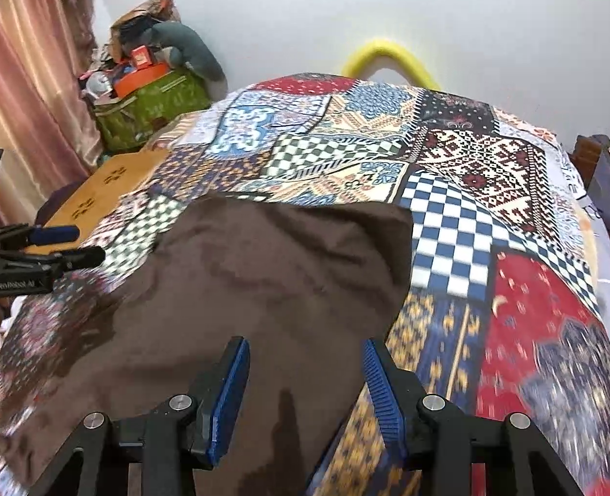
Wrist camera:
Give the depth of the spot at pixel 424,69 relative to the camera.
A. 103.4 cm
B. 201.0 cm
A. 103.4 cm
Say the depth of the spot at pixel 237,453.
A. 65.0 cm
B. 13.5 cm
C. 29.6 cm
B. 13.5 cm
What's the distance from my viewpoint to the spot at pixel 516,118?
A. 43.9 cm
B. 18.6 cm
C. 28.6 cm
A. 43.9 cm
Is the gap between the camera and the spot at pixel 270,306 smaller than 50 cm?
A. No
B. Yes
B. Yes
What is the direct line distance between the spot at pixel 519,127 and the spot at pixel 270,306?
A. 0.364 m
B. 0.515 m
B. 0.515 m
